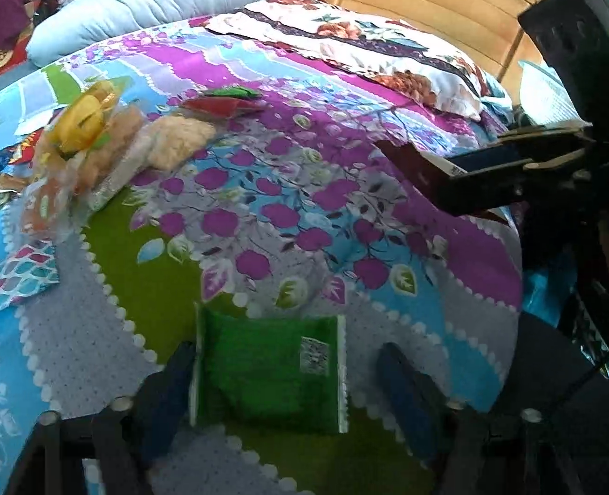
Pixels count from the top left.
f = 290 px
Input: Depth of the green snack packet near (270, 373) from the viewer? In cm, please. Answer in a sentence.
Output: The depth of the green snack packet near (270, 373) is 10.1 centimeters.
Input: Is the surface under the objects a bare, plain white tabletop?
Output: No, it is covered with a colorful patterned cloth.
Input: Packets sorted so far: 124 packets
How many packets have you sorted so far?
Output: 124 packets
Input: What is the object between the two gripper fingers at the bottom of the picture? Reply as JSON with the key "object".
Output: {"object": "green packet"}
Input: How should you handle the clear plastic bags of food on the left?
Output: Grip gently, without crushing the contents.
